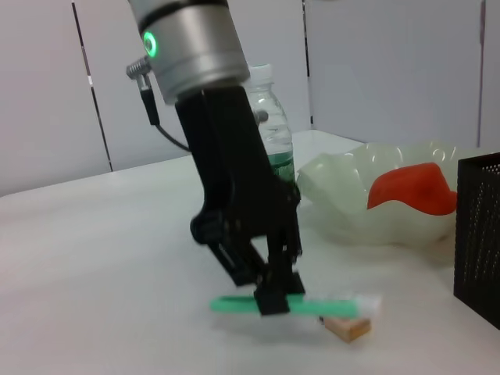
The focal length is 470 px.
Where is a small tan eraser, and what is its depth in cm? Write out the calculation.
Location: (348, 330)
Edge pixels: (329, 329), (369, 331)
Apparent size = √((369 - 329)² + (331 - 329)²) = 40 px
Real size ≈ 2.8 cm
Distance from the camera = focal length · real size / apparent size = 470 · 2.8 / 40 = 32.9 cm
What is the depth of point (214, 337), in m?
0.356
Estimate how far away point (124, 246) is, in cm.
53.2
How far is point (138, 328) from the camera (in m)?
0.380
